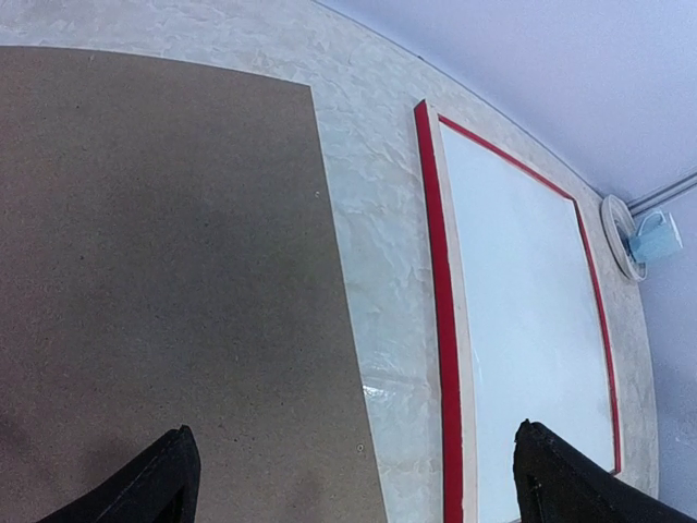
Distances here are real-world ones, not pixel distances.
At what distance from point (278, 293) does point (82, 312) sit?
0.12m

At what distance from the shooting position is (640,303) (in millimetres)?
639

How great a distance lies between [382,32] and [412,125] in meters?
0.17

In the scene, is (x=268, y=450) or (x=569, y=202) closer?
(x=268, y=450)

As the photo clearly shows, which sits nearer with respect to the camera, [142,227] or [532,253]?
[142,227]

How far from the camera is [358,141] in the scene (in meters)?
0.33

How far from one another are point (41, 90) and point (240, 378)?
0.778 ft

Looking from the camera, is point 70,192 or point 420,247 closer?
point 70,192

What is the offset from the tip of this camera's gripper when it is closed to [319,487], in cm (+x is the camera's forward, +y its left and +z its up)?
(10.8, 1.9, -8.3)

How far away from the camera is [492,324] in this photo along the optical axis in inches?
13.13

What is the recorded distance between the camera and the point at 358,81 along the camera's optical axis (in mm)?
366

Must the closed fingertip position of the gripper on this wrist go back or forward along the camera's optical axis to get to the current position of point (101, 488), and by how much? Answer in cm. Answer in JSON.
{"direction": "back", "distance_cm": 3.5}

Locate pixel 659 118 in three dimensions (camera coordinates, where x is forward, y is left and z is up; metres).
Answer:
(0.507, -0.565, 0.262)

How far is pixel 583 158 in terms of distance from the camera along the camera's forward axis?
0.64 m

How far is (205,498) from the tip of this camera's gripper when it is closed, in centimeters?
13.0

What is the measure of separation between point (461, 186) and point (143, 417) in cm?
34.1

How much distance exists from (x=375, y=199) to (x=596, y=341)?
379 millimetres

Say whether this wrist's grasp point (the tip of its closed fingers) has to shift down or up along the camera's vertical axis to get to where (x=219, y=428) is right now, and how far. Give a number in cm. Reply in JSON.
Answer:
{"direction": "down", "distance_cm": 3.9}

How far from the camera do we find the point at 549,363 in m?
0.36

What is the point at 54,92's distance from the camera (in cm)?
19.2

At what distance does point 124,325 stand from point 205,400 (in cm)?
5.9

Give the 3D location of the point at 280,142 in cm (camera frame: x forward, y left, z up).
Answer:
(27.8, 5.2, 9.0)

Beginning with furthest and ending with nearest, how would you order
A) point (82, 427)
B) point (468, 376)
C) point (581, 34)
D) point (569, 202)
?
1. point (569, 202)
2. point (581, 34)
3. point (468, 376)
4. point (82, 427)

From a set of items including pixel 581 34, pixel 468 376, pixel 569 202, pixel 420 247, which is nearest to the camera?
pixel 468 376

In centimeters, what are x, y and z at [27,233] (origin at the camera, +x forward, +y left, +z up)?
(16.2, 18.0, 1.6)

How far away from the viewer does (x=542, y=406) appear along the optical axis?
335mm

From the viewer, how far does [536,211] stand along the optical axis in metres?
0.46
